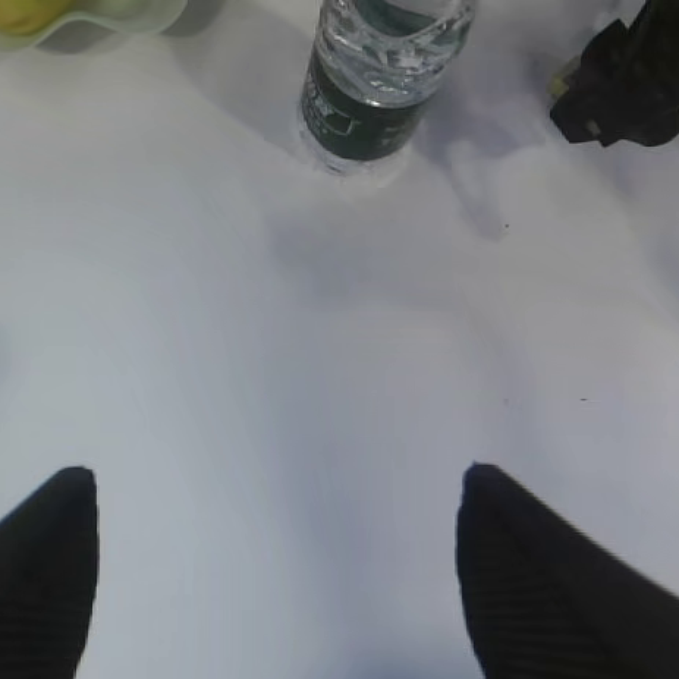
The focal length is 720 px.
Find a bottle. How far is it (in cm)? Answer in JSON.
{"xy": [383, 52], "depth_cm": 28.3}
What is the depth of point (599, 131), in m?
0.366
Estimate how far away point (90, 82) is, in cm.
38.6
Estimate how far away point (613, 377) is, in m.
0.382
